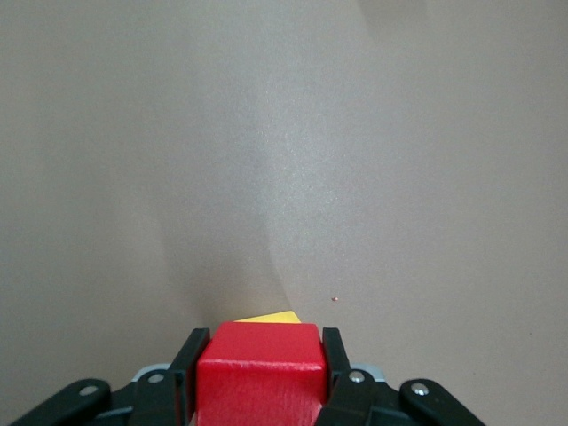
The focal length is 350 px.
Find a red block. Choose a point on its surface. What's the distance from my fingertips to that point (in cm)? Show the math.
Where the fingertips would meet: pixel (265, 346), depth ≈ 16.4 cm
Red block: pixel (261, 372), depth ≈ 12.2 cm
Forward = object depth - fingertip depth = 12.2 - 16.4 = -4.2 cm
Right of the fingertips ≈ 0.1 cm
Down from the fingertips ≈ -0.7 cm
Distance = √(forward² + right² + down²) = √((-4.2)² + 0.1² + (-0.7)²) = 4.3 cm
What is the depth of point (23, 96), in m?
0.228
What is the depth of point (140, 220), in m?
0.229
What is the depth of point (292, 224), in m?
0.239
